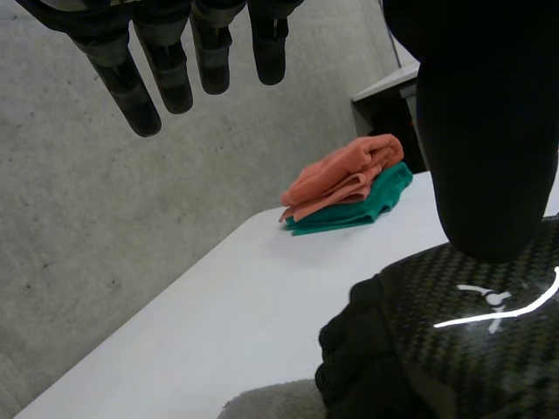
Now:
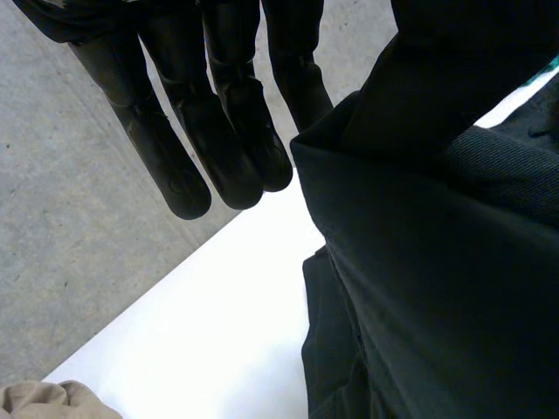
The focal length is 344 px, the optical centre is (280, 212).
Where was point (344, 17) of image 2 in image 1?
[220, 141]
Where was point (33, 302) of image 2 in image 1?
out of view
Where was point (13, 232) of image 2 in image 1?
out of view
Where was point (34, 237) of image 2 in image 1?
out of view
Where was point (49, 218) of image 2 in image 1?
out of view
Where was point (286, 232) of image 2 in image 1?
[136, 391]
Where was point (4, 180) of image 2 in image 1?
out of view
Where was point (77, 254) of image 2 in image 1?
out of view
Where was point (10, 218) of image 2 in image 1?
out of view
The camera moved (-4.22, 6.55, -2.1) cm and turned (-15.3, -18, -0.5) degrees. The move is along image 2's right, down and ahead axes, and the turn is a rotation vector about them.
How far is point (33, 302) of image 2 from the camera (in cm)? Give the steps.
Match in image 1: out of view, so can't triangulate
Estimated depth ≈ 53.7 cm
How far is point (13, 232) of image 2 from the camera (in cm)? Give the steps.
Match in image 1: out of view, so can't triangulate
Estimated depth ≈ 51.9 cm
